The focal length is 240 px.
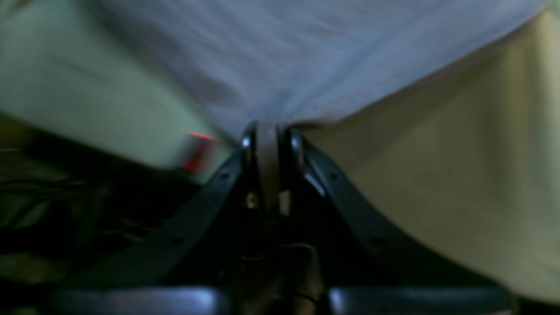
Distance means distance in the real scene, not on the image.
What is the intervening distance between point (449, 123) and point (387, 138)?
0.159 feet

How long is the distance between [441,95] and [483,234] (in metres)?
0.10

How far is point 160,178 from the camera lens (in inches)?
7.93

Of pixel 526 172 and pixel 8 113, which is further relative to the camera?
pixel 8 113

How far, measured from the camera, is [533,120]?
6.90 inches

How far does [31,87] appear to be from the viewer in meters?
0.26

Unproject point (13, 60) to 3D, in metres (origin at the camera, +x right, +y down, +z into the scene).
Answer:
(-0.313, -0.114, 0.274)

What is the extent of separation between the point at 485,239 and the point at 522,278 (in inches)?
1.12

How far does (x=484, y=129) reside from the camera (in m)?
0.18

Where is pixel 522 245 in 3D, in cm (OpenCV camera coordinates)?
(15.6, 5.7, 15.2)

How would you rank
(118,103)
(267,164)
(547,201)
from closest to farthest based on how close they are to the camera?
(267,164) → (547,201) → (118,103)

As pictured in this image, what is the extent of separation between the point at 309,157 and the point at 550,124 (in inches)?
8.05

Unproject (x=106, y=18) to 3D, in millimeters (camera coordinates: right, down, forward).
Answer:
(-198, -158, 269)

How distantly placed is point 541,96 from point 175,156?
0.971ft

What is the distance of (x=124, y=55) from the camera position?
24.7cm

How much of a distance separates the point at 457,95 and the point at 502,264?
124 mm

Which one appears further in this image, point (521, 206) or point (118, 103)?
point (118, 103)

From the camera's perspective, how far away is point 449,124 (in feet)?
0.60

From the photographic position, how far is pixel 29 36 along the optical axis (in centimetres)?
28.2

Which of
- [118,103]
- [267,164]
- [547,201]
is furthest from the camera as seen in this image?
[118,103]

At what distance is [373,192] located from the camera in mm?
175

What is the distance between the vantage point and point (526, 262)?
149 millimetres

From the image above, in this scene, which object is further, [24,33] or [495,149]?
[24,33]
